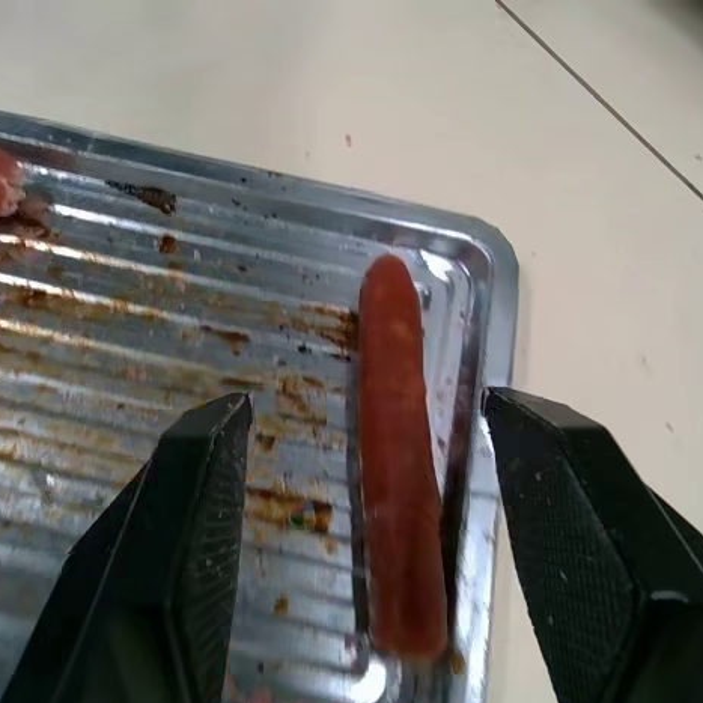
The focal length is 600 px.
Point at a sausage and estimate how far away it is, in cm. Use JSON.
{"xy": [402, 500], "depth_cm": 12.8}
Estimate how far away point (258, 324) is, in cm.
15.2
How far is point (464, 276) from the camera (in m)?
0.164
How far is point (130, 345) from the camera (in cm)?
14.6
